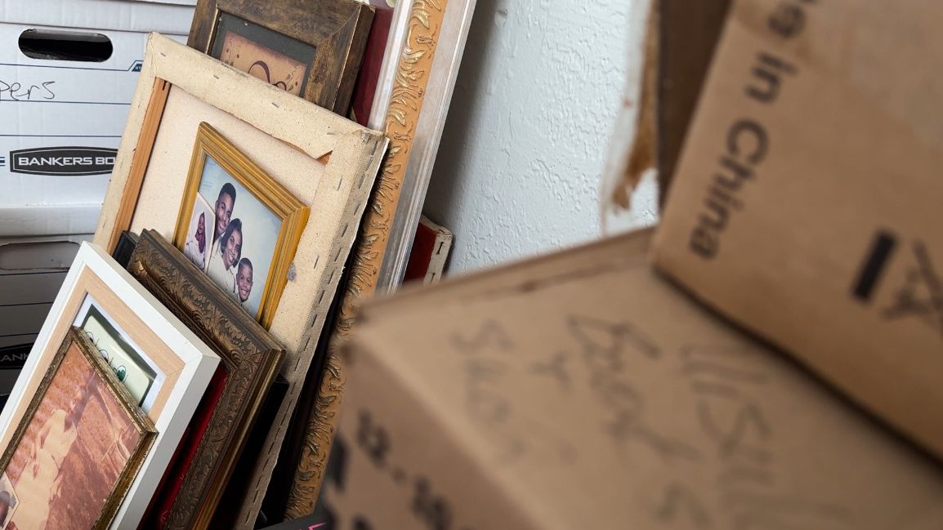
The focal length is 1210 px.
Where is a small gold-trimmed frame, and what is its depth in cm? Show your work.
Position in the image: (262, 195)
Endpoints: (200, 123), (287, 280)
Span in the image = √((287 - 200)² + (280 - 123)²) = 179 px
Real span ≈ 16.7 cm
Depth = focal length × real span / span in the image = 1210 × 16.7 / 179 = 112.9 cm
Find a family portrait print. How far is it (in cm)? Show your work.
Position in the image: (239, 224)
Endpoints: (203, 123), (270, 314)
Span in the image = √((270 - 203)² + (314 - 123)²) = 202 px
Real span ≈ 19.4 cm
Depth = focal length × real span / span in the image = 1210 × 19.4 / 202 = 116.2 cm
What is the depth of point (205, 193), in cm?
120.3
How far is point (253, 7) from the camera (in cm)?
121.6
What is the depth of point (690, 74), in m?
0.69
